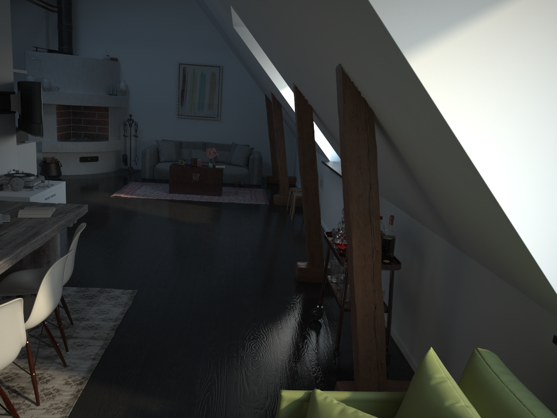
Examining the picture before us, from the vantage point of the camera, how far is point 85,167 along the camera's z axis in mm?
9843

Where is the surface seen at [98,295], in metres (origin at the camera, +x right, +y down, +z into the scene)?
(-1.50, 0.72, 4.01)

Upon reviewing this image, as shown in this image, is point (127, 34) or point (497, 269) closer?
point (497, 269)

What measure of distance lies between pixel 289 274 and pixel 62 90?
6821 mm

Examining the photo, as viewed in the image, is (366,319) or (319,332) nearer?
(366,319)

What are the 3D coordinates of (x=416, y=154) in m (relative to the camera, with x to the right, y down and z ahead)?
(0.60, -0.24, 2.09)

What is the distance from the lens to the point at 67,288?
13.5ft

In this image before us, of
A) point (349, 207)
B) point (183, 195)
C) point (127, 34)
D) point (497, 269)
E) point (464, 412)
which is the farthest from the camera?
point (127, 34)

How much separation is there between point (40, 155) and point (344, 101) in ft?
28.4

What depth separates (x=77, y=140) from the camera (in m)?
9.83

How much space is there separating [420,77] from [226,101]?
381 inches

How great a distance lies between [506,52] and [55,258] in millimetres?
3363

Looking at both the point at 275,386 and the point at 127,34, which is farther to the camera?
the point at 127,34

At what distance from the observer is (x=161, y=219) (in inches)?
262

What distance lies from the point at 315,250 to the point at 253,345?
146 cm

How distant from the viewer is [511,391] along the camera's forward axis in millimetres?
1582

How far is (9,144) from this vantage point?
19.4 ft

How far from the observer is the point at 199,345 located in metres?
3.34

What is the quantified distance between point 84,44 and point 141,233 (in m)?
6.32

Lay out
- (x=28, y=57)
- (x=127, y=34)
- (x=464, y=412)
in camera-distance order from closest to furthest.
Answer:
1. (x=464, y=412)
2. (x=28, y=57)
3. (x=127, y=34)

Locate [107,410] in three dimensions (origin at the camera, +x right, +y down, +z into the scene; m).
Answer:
(-0.92, 1.08, 2.59)

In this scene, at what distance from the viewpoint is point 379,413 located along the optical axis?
1867 millimetres

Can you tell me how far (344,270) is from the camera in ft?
11.8
